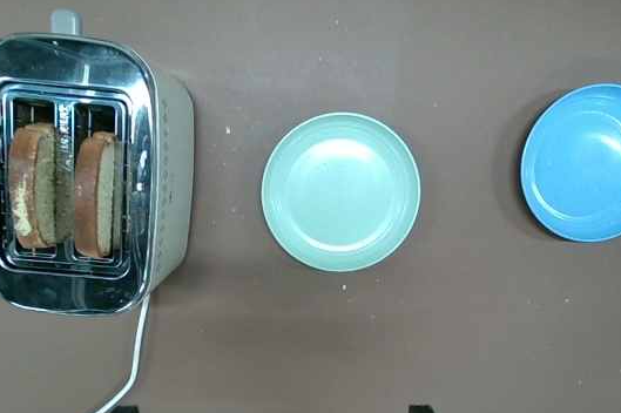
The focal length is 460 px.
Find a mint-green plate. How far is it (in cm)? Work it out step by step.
Position in the image: (341, 185)
Edge pixels: (262, 191), (419, 191)
Apparent span = 419 - 262 = 157 px
True span ≈ 19.7 cm
Distance = focal length · true span / apparent span = 460 · 19.7 / 157 = 57.7 cm
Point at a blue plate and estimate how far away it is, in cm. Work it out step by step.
Position in the image: (596, 167)
Edge pixels: (597, 85), (597, 241)
Apparent span = 241 - 85 = 156 px
True span ≈ 19.8 cm
Distance = focal length · true span / apparent span = 460 · 19.8 / 156 = 58.4 cm
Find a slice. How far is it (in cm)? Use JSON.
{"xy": [98, 161], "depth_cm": 36.0}
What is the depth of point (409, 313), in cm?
62.2
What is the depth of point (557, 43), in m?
0.565
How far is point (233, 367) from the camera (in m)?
0.628
